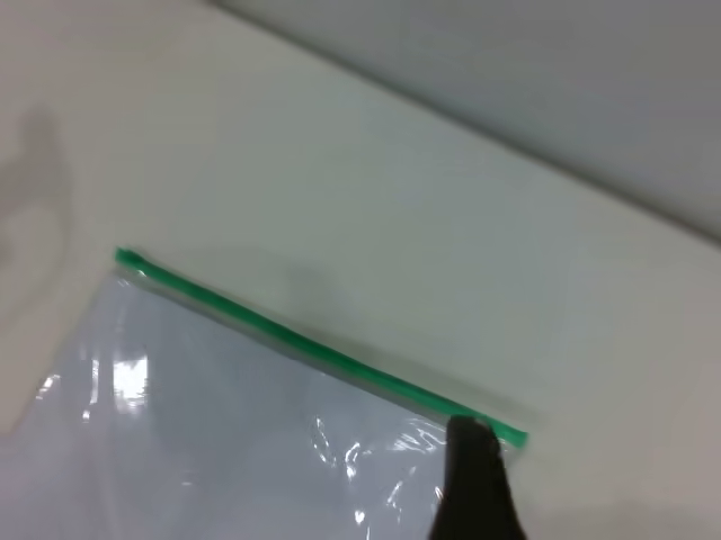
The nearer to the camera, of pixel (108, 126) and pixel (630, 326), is pixel (630, 326).
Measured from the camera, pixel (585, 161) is 471 mm away.
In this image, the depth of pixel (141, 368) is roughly 481 mm.
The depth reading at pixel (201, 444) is 456 mm.
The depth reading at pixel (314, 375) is 458 mm.
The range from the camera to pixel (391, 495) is 424 mm.
